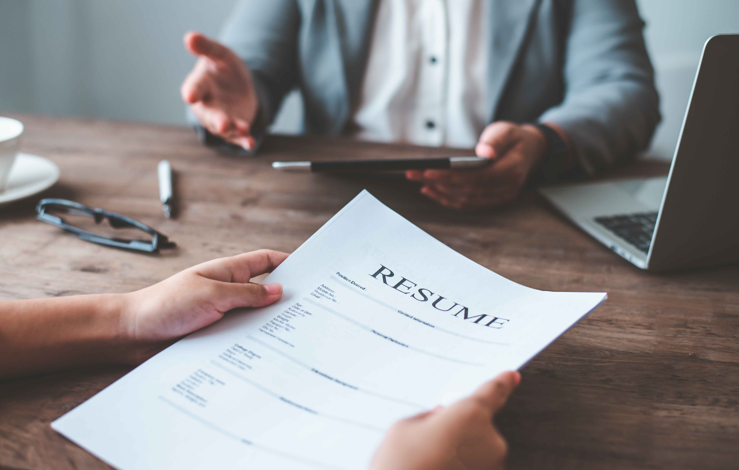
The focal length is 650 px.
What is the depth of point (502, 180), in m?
0.601
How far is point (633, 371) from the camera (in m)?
0.390
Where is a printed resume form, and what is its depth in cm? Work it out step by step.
Pixel: (326, 355)
Edge pixels: (78, 443), (601, 293)
Size in pixels = sqrt((601 - 78)**2 + (443 - 293)**2) = 544 px
Actual size ~ 30.5 cm
Distance from the camera = focal length * actual size / size in pixels = 650 * 30.5 / 544 = 36.4 cm
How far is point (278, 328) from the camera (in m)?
0.384
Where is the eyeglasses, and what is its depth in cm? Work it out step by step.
Pixel: (98, 218)
Edge pixels: (36, 206), (174, 247)
Size in pixels = sqrt((174 - 36)**2 + (247 - 206)**2) = 144 px
Actual size ~ 11.7 cm
Distance from the camera = focal length * actual size / size in pixels = 650 * 11.7 / 144 = 52.8 cm
